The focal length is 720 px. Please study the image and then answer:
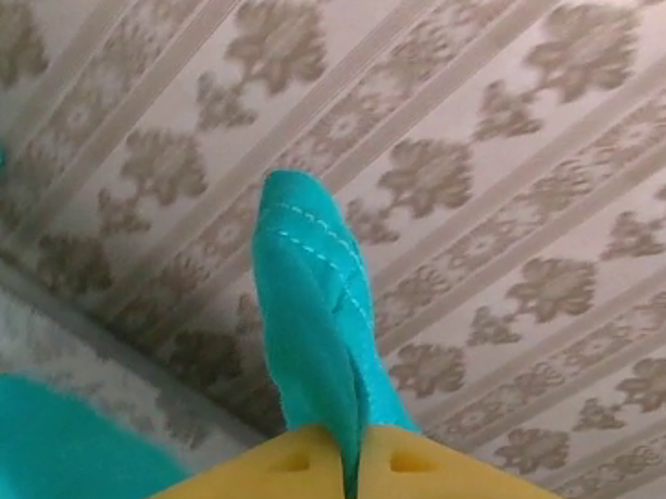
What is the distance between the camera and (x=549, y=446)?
66.9cm

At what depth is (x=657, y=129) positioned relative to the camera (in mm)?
468

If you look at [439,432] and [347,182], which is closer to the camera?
[347,182]

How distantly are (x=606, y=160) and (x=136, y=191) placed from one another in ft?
1.134

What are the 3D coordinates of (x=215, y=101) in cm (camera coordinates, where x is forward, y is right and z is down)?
(49.5, -8.2, -10.4)

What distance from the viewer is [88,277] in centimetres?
60.8

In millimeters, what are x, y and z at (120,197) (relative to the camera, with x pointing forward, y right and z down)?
(554, -165, -41)

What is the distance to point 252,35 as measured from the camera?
0.462 meters

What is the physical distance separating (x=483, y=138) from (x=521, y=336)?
0.189 metres

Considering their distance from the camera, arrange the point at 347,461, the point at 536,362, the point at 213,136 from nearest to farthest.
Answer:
the point at 347,461, the point at 213,136, the point at 536,362

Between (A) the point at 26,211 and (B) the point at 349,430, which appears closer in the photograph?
(B) the point at 349,430

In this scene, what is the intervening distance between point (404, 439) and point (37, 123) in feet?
1.657

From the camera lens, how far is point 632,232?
0.519 metres

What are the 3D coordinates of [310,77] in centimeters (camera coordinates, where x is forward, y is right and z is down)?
(47.6, -1.5, -11.6)

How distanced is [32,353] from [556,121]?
42.3 centimetres

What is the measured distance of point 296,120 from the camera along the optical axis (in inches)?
19.52

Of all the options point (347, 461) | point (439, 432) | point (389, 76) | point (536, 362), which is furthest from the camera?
point (439, 432)

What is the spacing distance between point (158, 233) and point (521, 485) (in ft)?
1.717

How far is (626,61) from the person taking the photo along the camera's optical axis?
1.451 feet

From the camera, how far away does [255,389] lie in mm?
667

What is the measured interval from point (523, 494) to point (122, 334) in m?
0.610

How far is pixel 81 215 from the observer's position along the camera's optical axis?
570 mm

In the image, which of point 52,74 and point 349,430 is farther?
point 52,74
